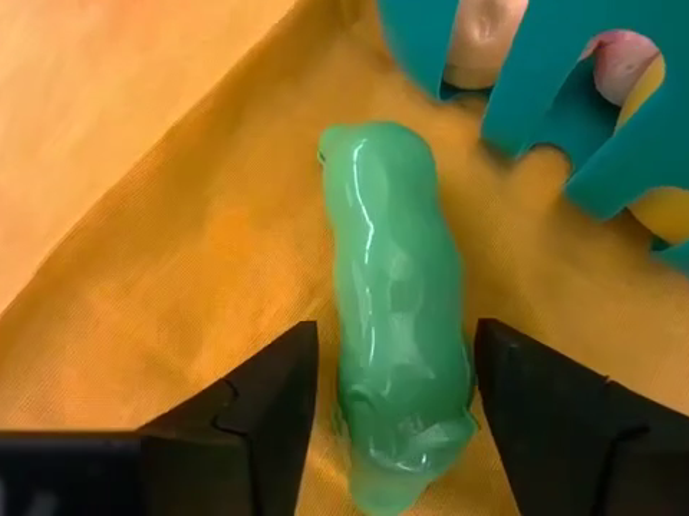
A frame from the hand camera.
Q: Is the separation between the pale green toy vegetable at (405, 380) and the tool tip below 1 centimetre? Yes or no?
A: no
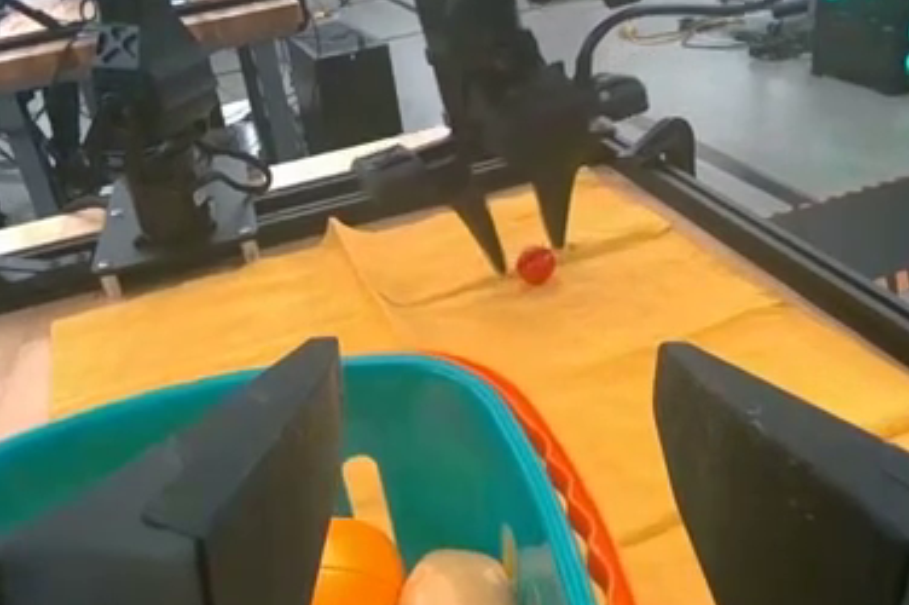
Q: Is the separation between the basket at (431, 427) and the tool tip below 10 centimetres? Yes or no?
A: no
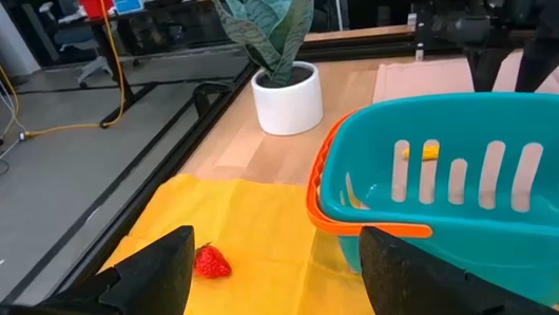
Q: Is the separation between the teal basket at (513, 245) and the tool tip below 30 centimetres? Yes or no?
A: yes
